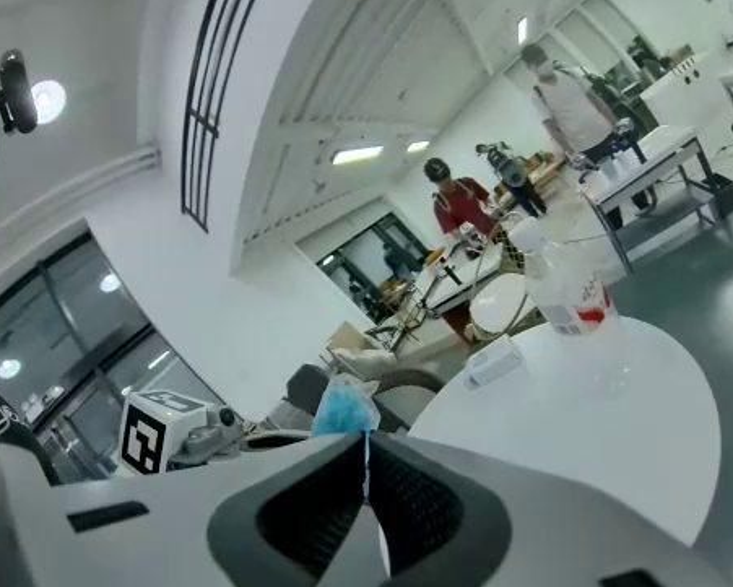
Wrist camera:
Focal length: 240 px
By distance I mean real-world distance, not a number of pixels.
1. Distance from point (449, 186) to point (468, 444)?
197.0 cm
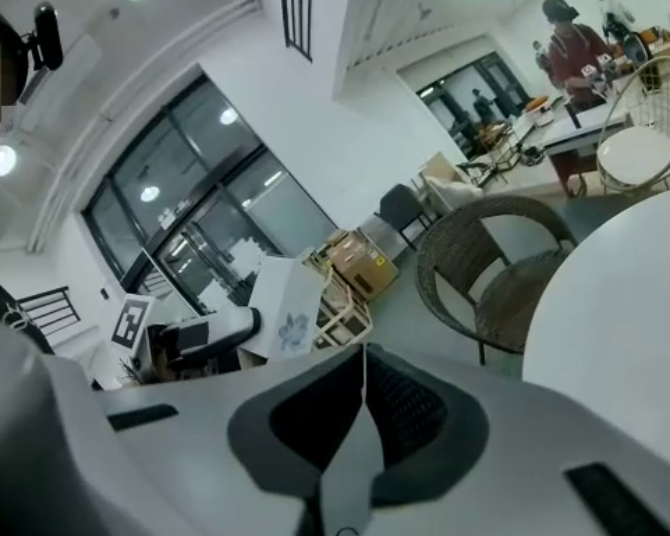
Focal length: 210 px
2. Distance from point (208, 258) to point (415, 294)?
295.2 cm
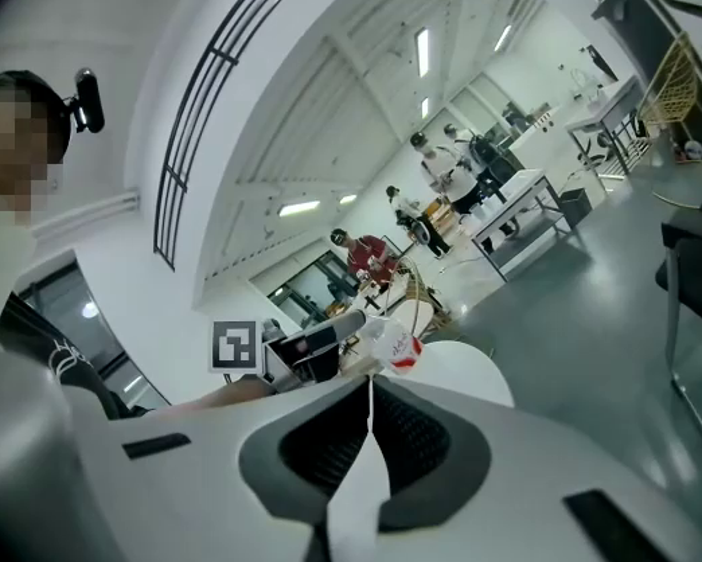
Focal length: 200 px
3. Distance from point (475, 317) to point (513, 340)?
42.2 cm
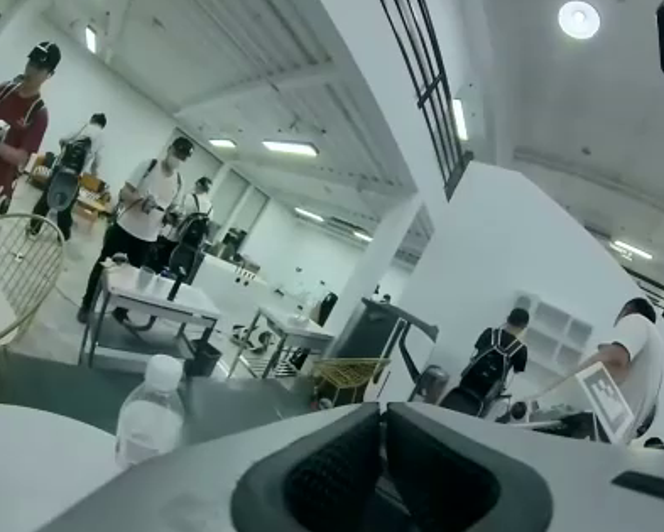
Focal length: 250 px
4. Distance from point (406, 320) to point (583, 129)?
518.2 cm
